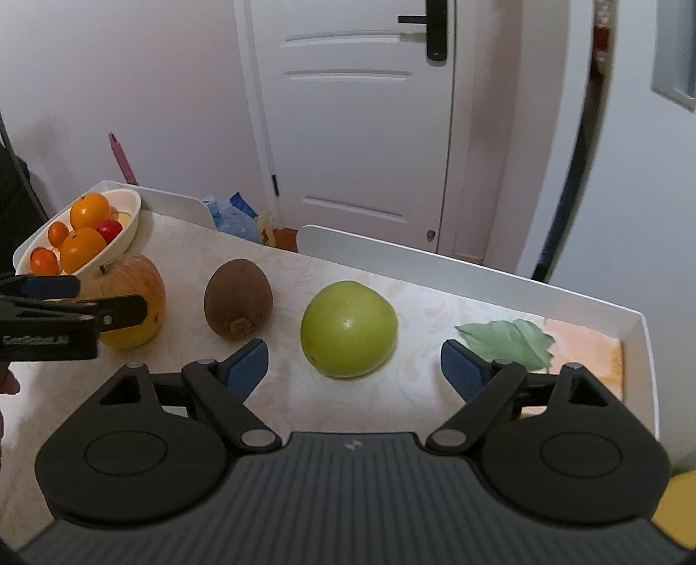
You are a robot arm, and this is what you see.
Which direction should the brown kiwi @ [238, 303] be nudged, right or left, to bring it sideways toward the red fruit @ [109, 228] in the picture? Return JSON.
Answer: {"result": "left"}
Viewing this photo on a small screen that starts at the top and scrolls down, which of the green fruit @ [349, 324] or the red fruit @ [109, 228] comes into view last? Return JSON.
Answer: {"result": "the green fruit"}
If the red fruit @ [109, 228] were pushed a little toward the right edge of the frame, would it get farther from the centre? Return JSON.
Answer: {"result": "no"}
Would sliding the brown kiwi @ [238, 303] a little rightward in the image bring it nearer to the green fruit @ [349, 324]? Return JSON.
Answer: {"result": "yes"}
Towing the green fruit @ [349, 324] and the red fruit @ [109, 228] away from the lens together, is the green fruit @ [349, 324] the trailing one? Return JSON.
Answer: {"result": "yes"}
